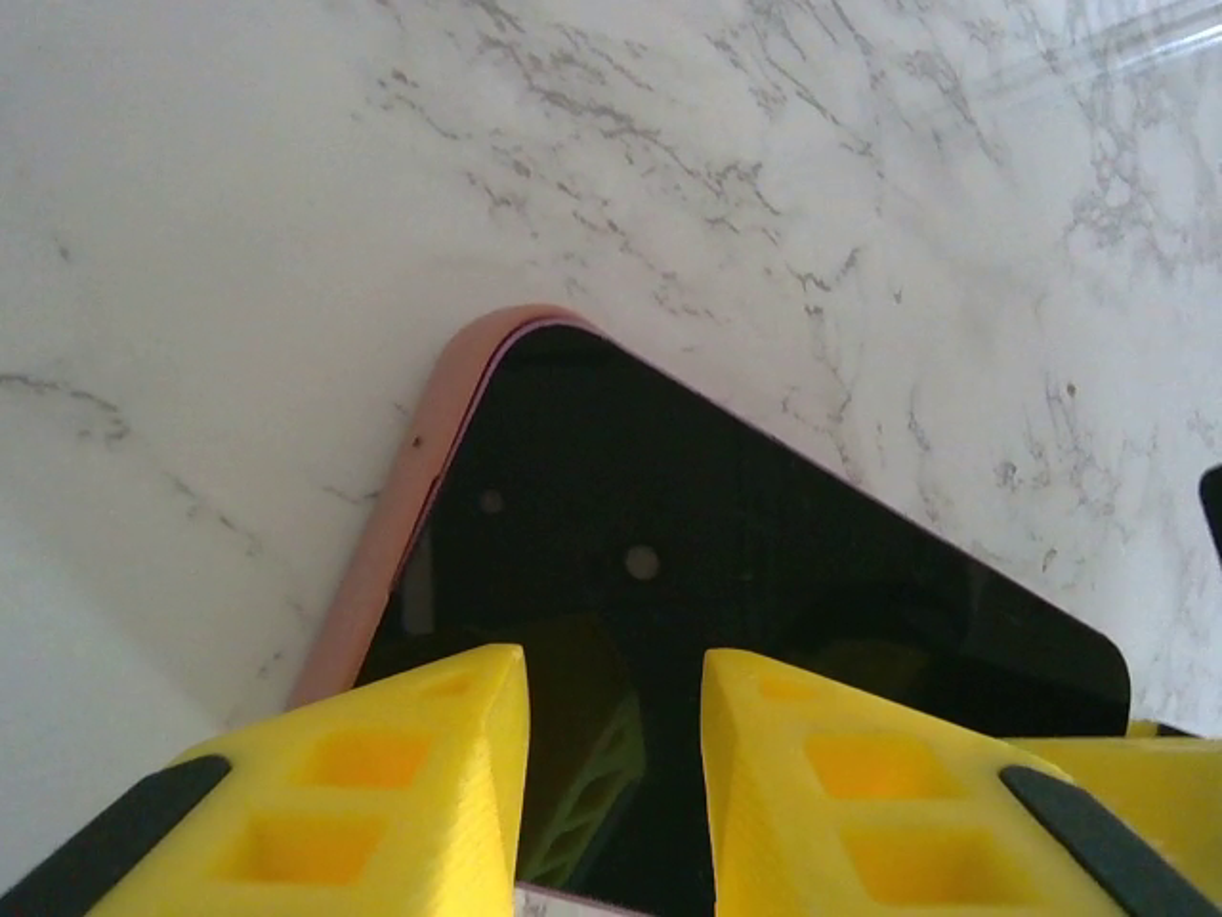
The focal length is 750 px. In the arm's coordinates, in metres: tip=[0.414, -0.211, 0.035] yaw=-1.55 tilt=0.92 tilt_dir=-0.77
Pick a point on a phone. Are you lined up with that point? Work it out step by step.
Phone: pixel (764, 554)
Spot straight below the gripper: (573, 677)
Error right in the image ≈ 0.033 m
Error up in the image ≈ 0.016 m
Image right, in the arm's axes = (cos(yaw), sin(yaw)) = (cos(-1.55), sin(-1.55)) = (0.021, -1.000)
Image up, in the arm's axes = (-sin(yaw), cos(yaw)) = (1.000, 0.021)
Move = error right · image right + error up · image up = 0.033 · (0.021, -1.000) + 0.016 · (1.000, 0.021) = (0.017, -0.033) m
Goal = tip + move = (0.414, -0.211) + (0.017, -0.033) = (0.431, -0.244) m
Distance to move = √(0.017² + (-0.033)²) = 0.037 m
Lined up (within 0.02 m)? 0.037 ≥ 0.02, so no
